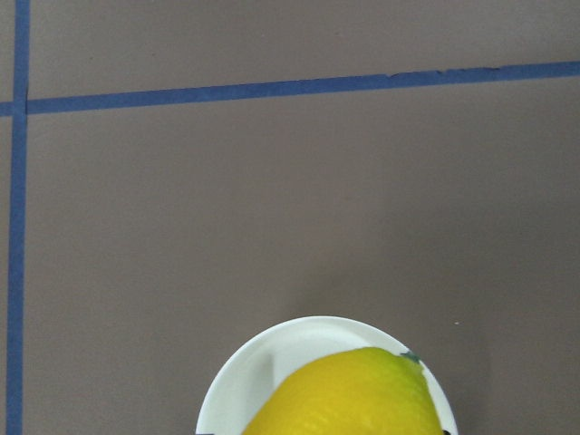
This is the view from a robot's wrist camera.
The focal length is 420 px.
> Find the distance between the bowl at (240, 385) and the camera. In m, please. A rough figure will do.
The distance between the lens and the bowl at (240, 385) is 0.22 m.
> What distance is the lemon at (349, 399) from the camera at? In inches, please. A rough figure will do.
From the viewpoint of this photo, the lemon at (349, 399) is 7 in away.
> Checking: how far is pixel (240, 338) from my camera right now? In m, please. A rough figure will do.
The distance from the camera to pixel (240, 338) is 0.25 m.
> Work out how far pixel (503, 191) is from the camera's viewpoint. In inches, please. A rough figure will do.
Pixel (503, 191) sits 10 in from the camera.
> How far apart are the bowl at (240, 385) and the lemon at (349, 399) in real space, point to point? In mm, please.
Measured point to point, the bowl at (240, 385) and the lemon at (349, 399) are 76 mm apart.
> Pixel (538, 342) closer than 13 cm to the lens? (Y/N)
N
